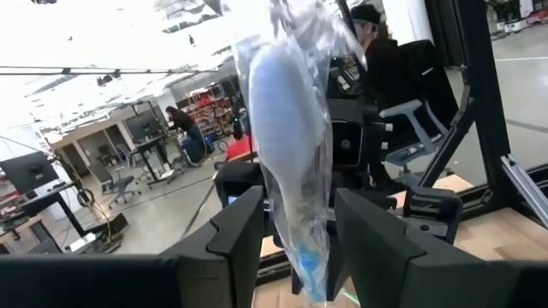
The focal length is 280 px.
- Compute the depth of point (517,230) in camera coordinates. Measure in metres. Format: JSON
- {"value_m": 0.50}
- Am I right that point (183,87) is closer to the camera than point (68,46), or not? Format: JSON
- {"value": false}
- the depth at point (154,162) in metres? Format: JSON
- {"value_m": 5.73}
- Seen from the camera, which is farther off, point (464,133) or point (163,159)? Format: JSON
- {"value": "point (163,159)"}
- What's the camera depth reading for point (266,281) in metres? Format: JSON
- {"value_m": 0.64}
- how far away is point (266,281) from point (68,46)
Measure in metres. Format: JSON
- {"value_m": 4.68}
